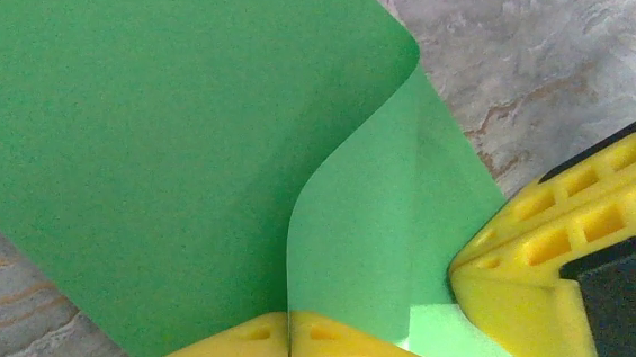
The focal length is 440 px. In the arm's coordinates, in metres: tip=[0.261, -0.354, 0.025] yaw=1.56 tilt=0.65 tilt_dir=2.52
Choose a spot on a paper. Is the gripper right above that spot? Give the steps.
Paper: pixel (146, 68)
Spot straight below the gripper: (273, 327)
Offset right in the image ≈ -0.029 m
Offset up in the image ≈ 0.056 m
Image right, in the arm's axes = (cos(yaw), sin(yaw)) = (cos(1.56), sin(1.56)) = (0.011, 1.000)
Image up, in the arm's axes = (-sin(yaw), cos(yaw)) = (-1.000, 0.011)
Move = offset right * image right + offset up * image up = -0.029 * (0.011, 1.000) + 0.056 * (-1.000, 0.011) = (-0.056, -0.028) m
New position = tip + move = (0.261, -0.354) + (-0.056, -0.028) = (0.205, -0.382) m
Length of the move = sqrt((-0.056)^2 + (-0.028)^2) = 0.063 m
Lined up (within 0.02 m)? 0.063 >= 0.02, so no
